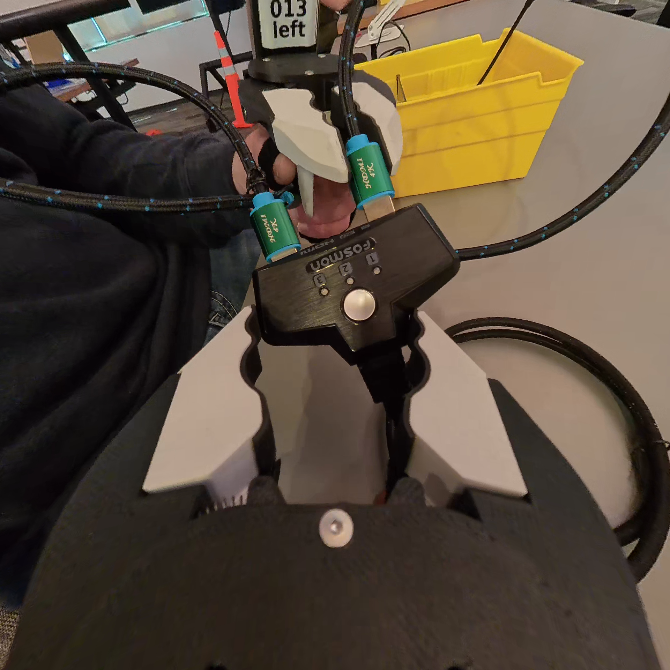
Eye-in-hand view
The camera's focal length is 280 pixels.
estimated depth of the black brushed-metal HDMI switch at pixel (357, 279) ... 5.1 inches
estimated depth of the yellow plastic bin at pixel (471, 119) ... 11.3 inches
estimated depth of the spot at (90, 417) ... 8.1 inches
estimated depth of the grey table at pixel (544, 290) ... 9.4 inches
estimated depth of the spot at (317, 501) ... 6.9 inches
